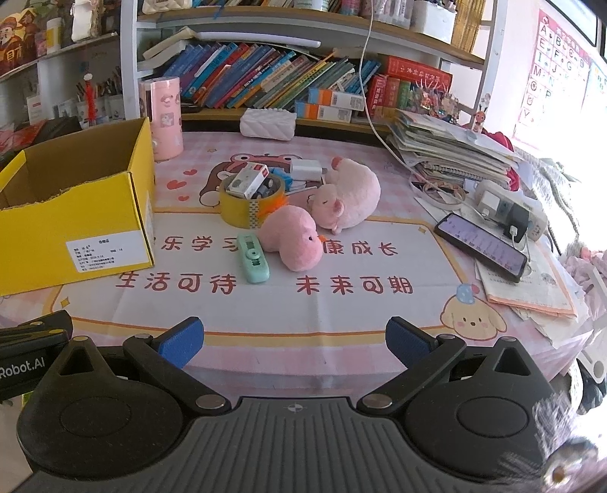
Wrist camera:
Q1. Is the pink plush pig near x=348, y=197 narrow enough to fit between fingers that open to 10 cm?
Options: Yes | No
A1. Yes

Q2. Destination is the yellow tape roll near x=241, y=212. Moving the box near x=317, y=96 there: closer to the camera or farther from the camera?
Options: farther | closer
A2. closer

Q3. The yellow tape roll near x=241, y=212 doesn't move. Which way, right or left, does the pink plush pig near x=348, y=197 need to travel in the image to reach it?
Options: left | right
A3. left

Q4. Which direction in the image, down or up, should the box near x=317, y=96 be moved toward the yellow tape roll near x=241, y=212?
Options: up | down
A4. down

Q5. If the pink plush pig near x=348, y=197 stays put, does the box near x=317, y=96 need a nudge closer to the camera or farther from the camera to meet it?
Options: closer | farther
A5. closer

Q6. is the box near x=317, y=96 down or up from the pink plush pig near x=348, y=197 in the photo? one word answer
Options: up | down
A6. up

